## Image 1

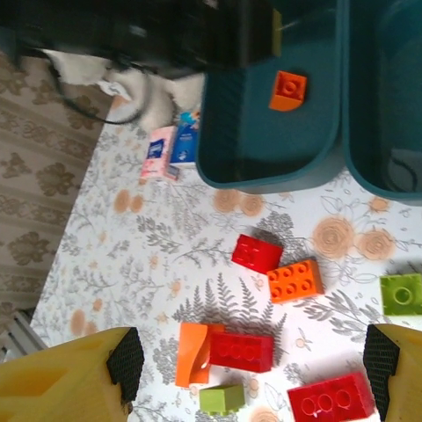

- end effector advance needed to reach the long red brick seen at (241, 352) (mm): 174
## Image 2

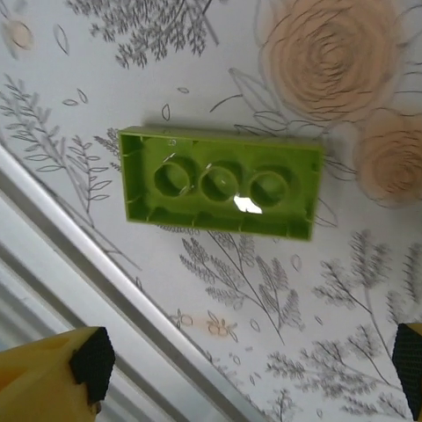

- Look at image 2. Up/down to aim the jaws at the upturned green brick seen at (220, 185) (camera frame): up
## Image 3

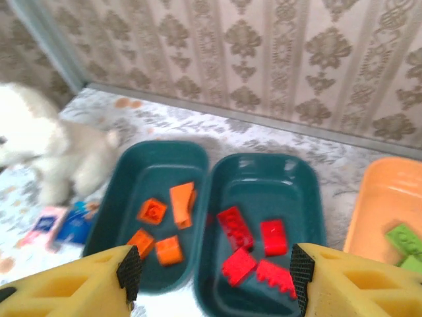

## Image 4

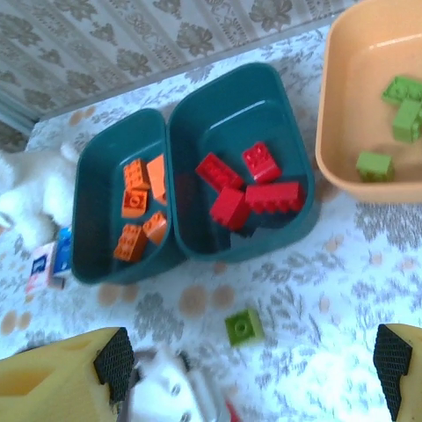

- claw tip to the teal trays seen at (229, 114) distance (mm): 438
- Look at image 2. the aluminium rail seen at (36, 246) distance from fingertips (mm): 110
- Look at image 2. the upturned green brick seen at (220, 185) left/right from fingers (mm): 11 left
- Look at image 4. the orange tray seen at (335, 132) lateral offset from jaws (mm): 97 right
